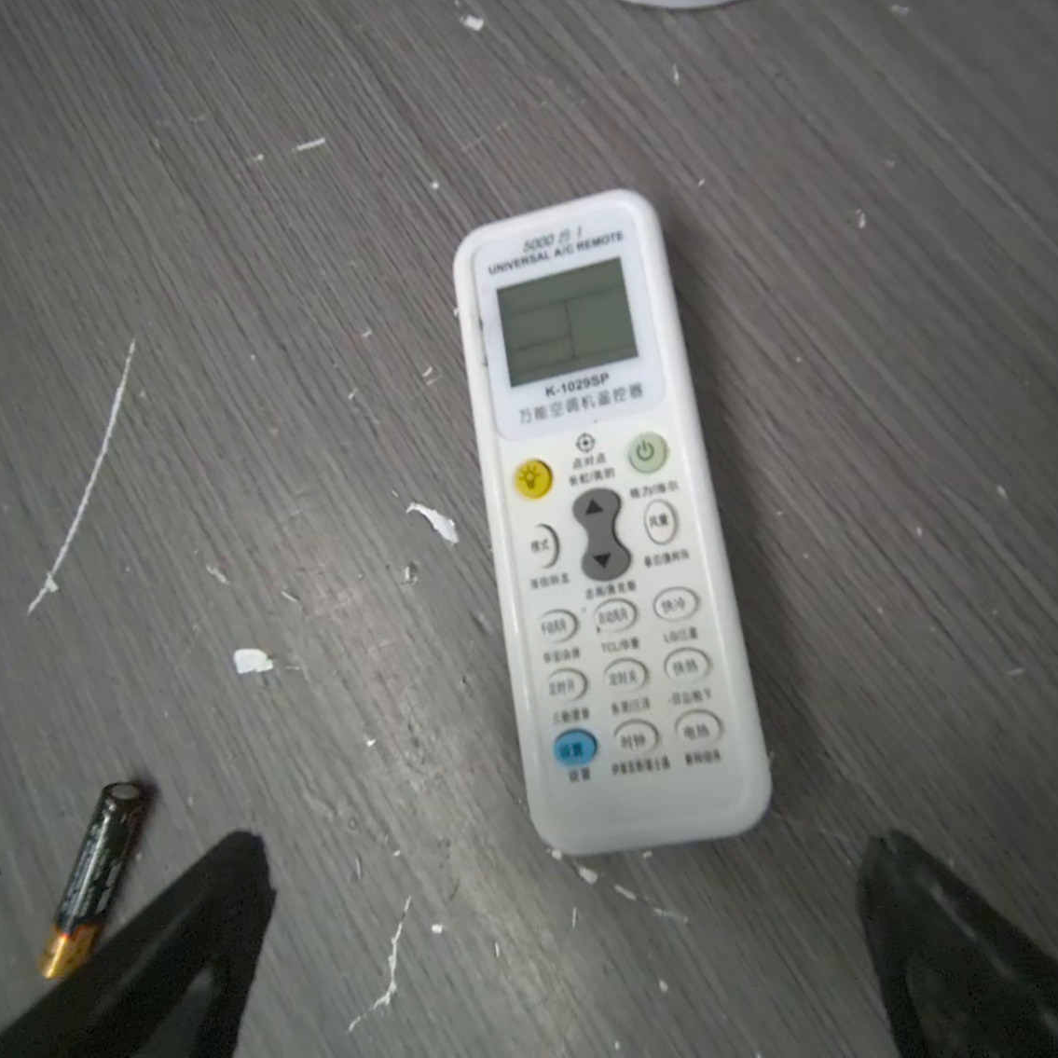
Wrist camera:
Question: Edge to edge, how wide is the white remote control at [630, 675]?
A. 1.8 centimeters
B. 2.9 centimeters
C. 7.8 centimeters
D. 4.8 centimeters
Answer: D

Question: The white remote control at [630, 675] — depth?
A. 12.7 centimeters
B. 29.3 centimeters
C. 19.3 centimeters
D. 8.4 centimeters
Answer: A

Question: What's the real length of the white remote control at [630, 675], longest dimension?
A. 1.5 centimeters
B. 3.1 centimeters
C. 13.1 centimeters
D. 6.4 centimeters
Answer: C

